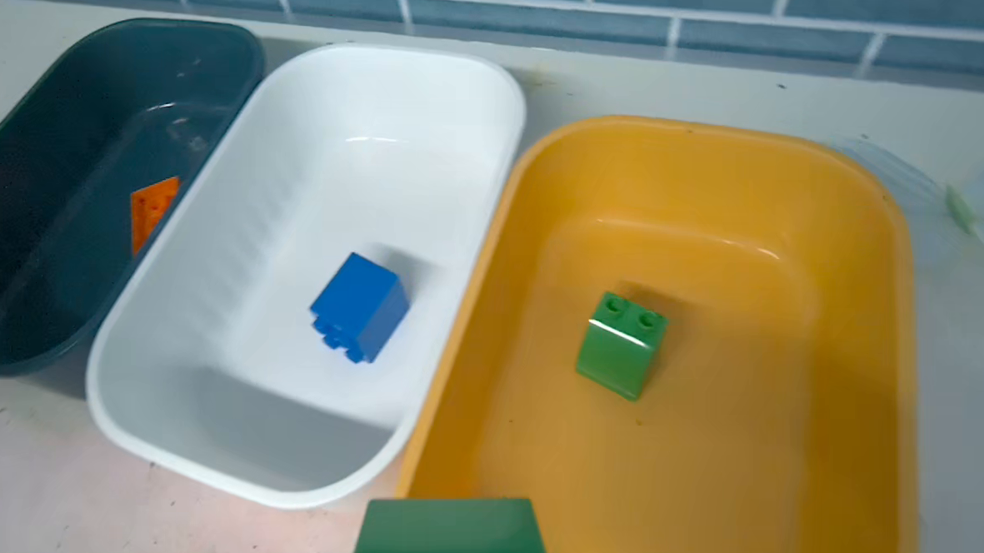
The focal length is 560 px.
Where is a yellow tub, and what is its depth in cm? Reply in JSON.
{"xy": [754, 455], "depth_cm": 25.5}
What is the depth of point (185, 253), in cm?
30.2
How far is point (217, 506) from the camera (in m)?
0.288
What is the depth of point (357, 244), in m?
0.351
